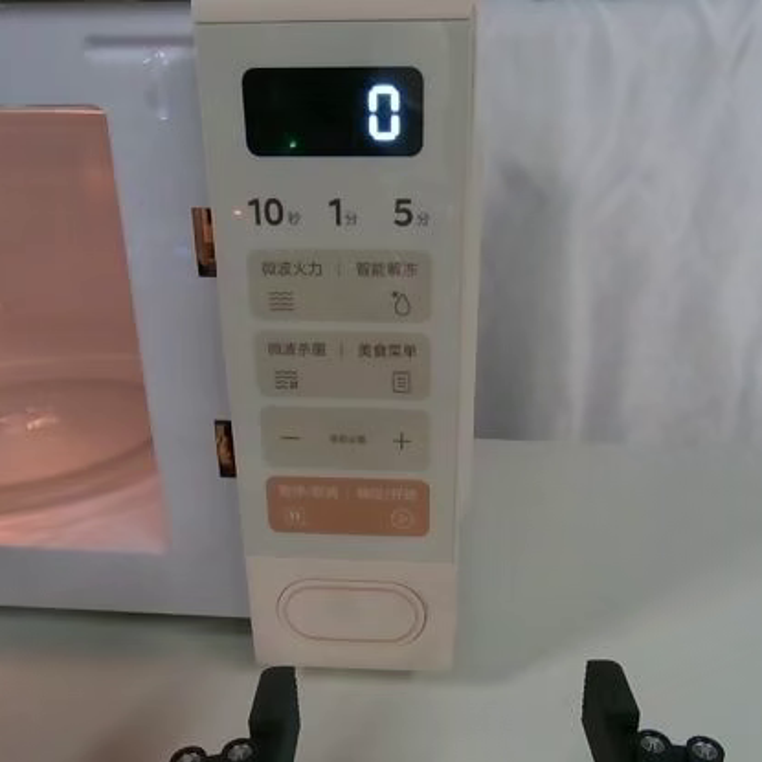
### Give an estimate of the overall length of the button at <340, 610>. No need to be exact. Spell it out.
fifty-seven millimetres

